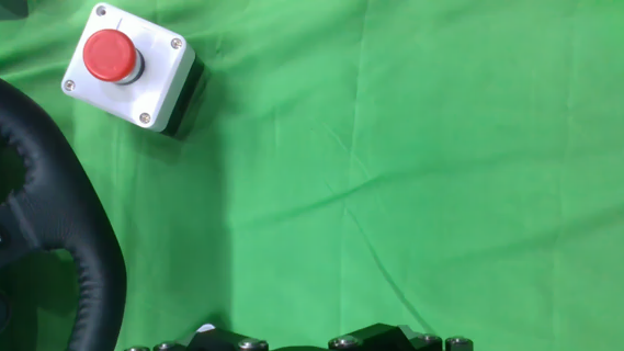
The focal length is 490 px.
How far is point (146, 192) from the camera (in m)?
0.423
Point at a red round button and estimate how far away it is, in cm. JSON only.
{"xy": [110, 55], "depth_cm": 32.7}
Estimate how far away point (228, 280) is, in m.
0.425
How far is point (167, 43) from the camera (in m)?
0.355
